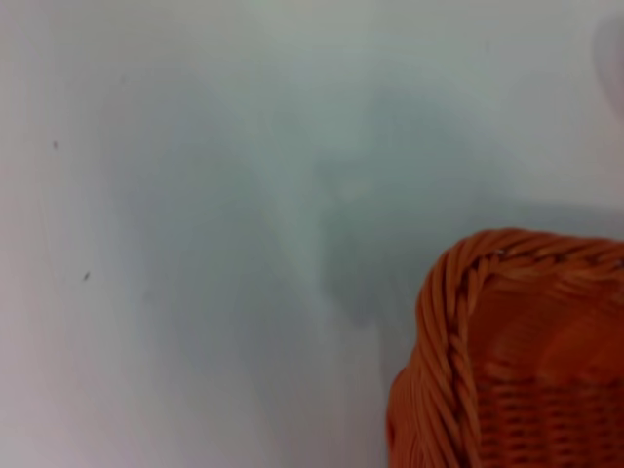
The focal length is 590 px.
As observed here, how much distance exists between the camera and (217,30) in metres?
0.30

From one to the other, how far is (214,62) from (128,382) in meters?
0.16

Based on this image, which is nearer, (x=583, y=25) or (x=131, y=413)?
(x=131, y=413)

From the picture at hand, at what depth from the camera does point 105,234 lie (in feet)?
0.83

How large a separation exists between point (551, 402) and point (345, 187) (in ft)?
0.45

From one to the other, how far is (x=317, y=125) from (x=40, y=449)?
0.19 m

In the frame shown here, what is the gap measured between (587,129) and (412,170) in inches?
4.54

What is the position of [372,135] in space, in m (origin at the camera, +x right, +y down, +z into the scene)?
(0.034, -0.052, 0.304)

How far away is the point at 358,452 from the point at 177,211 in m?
0.13

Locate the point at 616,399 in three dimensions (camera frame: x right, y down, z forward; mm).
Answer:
(145, 76, 279)

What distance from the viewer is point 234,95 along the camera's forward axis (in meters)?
0.29

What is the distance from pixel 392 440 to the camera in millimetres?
245

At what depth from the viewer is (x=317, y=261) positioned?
27.4 centimetres

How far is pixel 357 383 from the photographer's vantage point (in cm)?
26.1

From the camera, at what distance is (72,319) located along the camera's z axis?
0.787 ft

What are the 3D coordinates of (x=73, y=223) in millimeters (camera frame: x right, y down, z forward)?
(-98, -5, 252)

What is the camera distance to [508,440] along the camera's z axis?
26.1cm

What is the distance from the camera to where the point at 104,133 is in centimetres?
26.8

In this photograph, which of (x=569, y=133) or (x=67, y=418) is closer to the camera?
(x=67, y=418)

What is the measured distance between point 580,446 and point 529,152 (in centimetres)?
15.1
